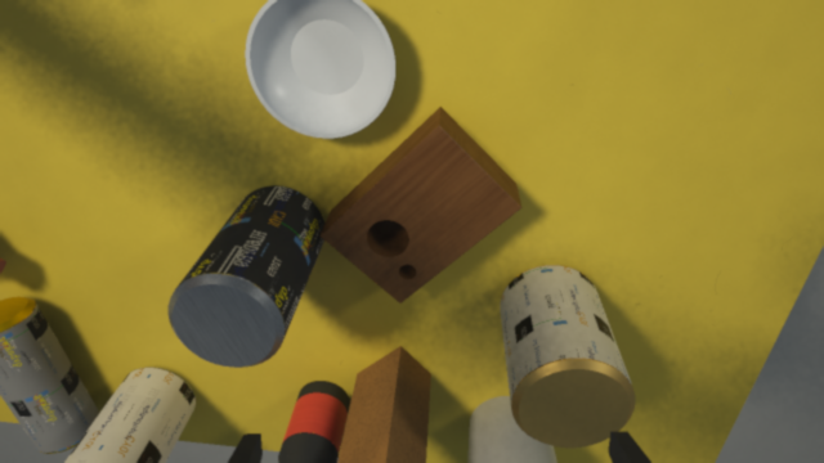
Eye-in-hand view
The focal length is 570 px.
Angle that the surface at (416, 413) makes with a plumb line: 0 deg
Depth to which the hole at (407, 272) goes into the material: 1 cm
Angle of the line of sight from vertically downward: 29 deg
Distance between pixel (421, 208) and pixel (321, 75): 11 cm
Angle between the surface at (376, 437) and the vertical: 0 deg
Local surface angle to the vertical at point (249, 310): 90 deg
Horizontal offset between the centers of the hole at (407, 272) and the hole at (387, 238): 3 cm
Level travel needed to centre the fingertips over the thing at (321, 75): 9 cm
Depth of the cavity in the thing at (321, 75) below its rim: 2 cm
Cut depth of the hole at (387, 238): 3 cm
